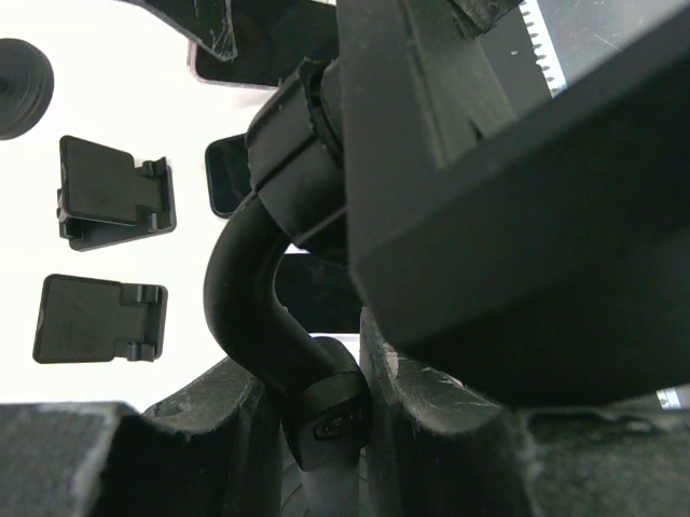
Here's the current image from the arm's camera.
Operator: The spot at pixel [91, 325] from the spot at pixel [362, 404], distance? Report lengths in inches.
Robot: ~13.8 inches.
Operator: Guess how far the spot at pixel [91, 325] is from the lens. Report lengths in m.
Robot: ~0.378 meters.
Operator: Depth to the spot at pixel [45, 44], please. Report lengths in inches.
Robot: ~19.6 inches.
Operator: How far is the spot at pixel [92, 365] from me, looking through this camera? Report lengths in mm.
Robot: ~437 millimeters.
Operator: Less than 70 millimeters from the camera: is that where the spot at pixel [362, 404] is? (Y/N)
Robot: N.
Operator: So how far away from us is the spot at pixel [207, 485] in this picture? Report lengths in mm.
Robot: ~52 millimeters.
